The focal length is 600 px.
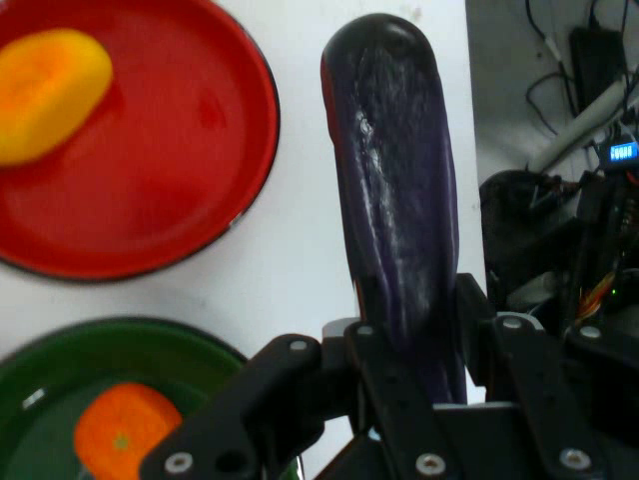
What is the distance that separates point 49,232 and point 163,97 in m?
0.13

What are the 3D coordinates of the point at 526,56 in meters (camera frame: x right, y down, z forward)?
(0.407, -0.361, 1.202)

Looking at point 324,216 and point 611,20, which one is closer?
point 324,216

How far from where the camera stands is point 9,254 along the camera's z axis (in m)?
0.41

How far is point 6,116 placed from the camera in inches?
16.41

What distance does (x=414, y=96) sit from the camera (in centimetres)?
18.8

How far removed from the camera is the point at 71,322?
426 mm

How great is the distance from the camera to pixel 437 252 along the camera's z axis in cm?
18.9

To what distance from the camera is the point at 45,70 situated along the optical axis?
1.407 ft

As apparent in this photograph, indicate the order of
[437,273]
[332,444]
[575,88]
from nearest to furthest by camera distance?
[437,273] → [332,444] → [575,88]

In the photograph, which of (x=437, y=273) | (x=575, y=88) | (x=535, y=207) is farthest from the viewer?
(x=575, y=88)

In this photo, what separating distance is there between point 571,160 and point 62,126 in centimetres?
96.5

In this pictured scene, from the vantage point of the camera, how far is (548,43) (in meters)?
1.21

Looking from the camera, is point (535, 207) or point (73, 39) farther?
point (535, 207)

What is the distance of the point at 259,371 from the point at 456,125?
398 millimetres

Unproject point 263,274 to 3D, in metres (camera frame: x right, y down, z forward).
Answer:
(-0.042, 0.026, 0.447)

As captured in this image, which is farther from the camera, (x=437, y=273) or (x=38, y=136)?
(x=38, y=136)

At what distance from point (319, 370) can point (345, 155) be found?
0.240 feet

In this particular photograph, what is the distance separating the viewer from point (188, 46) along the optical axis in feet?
1.59

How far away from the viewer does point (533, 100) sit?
117.4cm

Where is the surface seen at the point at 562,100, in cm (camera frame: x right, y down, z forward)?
(46.9, -26.9, 118.0)

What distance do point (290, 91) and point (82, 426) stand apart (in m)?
0.29

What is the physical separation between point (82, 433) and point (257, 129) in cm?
23.8
